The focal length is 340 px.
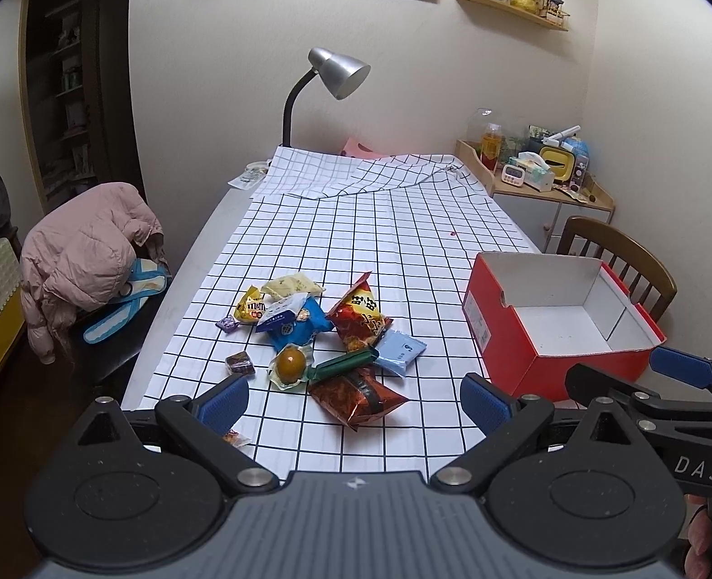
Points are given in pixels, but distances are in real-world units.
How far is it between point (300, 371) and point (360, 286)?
0.145 metres

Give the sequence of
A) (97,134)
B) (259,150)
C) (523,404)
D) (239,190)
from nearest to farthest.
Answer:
(523,404), (239,190), (259,150), (97,134)

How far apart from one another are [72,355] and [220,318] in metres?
0.838

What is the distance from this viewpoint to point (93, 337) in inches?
30.82

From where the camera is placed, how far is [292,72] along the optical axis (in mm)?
996

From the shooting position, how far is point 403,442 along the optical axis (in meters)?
0.357

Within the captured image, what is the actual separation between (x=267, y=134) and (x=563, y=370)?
1.175 metres

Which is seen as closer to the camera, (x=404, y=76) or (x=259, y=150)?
(x=404, y=76)

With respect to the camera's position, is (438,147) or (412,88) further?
(438,147)

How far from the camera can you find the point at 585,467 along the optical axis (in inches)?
2.06

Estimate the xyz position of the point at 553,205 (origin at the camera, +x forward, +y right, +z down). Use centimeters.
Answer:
(101.6, 68.8, -29.6)

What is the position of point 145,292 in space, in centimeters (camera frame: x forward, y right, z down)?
(94.9, -68.3, 0.8)

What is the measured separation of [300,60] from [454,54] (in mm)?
555

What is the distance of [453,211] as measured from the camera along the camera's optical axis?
863mm

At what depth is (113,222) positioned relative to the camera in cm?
88.6

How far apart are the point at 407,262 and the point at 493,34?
3.391ft

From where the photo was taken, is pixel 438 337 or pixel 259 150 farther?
pixel 259 150

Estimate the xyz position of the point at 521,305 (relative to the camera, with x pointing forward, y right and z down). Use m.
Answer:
(0.554, 0.296, 0.027)

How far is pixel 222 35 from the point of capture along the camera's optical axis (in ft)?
2.848

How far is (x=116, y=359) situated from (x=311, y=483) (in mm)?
976

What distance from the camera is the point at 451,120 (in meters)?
1.145

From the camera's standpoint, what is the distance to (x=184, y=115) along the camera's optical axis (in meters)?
1.028

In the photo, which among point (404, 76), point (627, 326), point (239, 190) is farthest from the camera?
point (404, 76)
